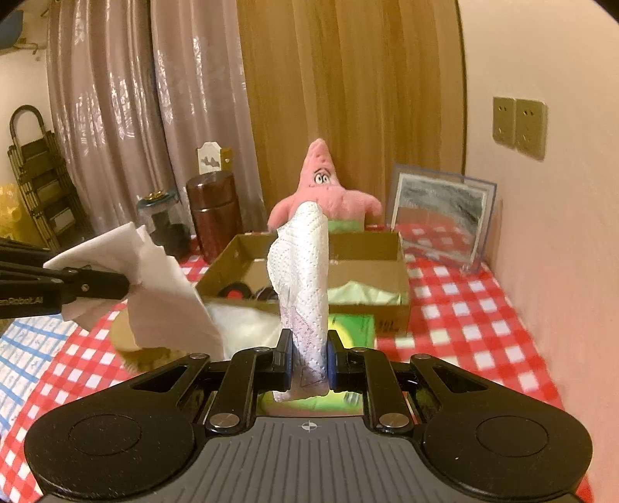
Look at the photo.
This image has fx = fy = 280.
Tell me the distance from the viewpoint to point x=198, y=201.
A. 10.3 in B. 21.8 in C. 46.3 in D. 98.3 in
B.
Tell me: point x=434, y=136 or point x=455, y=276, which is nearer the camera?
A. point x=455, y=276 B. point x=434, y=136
A.
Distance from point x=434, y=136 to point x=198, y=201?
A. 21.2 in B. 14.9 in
A.
